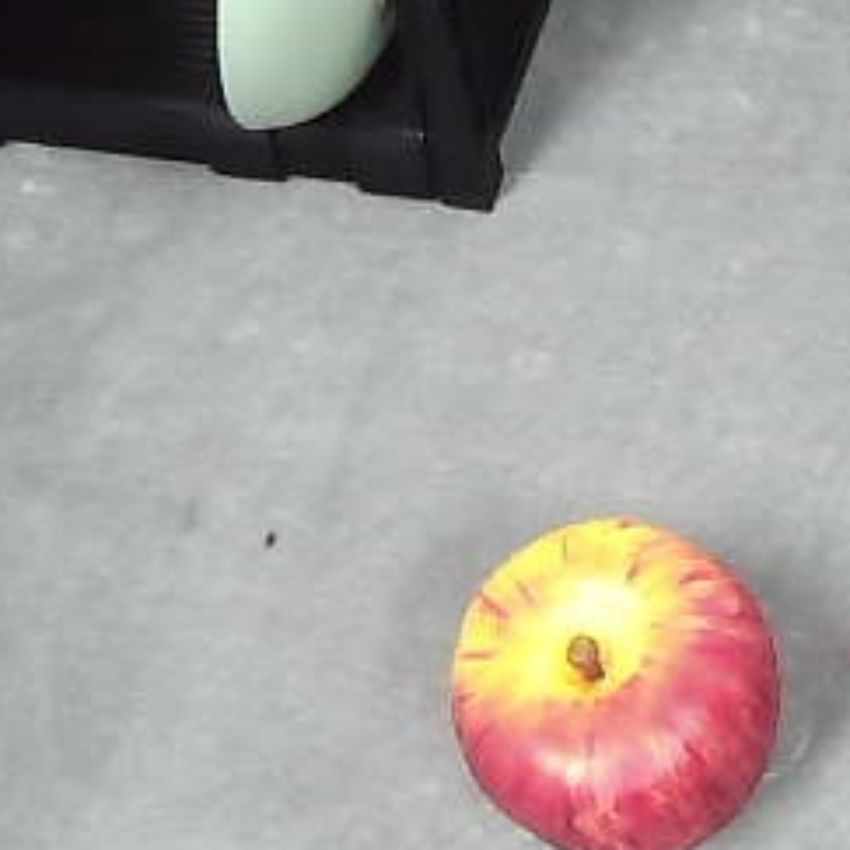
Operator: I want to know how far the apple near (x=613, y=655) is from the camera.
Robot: ~32.8 cm
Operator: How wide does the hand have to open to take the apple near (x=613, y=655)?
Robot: ~7.0 cm
